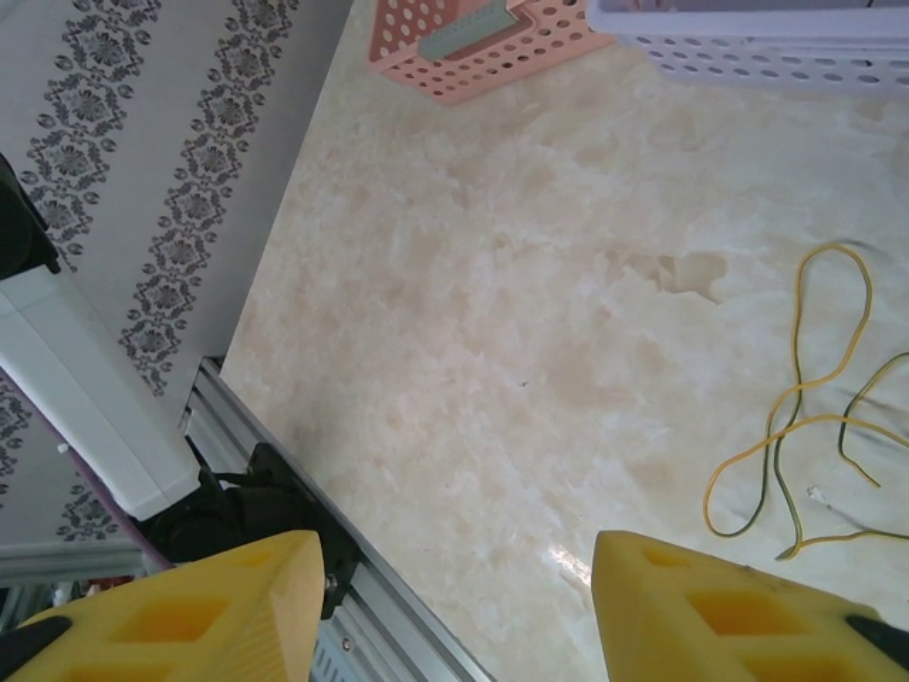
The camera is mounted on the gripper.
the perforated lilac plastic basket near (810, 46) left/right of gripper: right
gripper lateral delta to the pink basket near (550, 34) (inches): right 2.6
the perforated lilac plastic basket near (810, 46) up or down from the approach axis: up
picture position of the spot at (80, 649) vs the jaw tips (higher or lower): lower
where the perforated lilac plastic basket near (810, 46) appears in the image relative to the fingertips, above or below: above
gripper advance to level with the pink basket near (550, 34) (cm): 35.6
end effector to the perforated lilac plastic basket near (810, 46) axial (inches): 7.3
